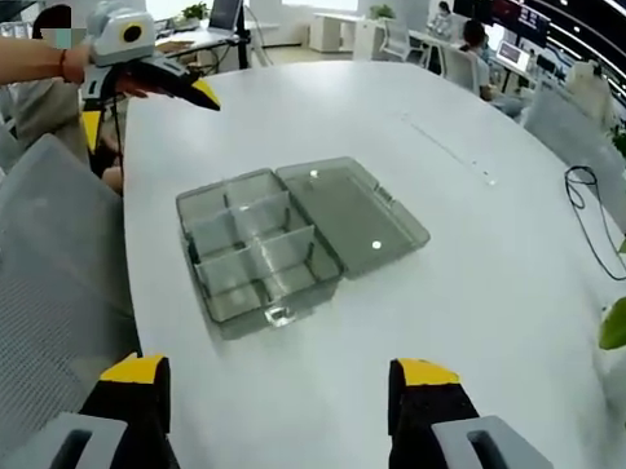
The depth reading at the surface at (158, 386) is 10.3 cm.
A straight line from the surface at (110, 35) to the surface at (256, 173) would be 24.1 cm long.
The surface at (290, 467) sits 15.2 cm from the camera.
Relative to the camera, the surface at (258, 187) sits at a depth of 31.0 cm.
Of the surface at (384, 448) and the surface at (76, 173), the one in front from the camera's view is the surface at (384, 448).
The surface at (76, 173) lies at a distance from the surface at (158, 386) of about 30.7 cm.
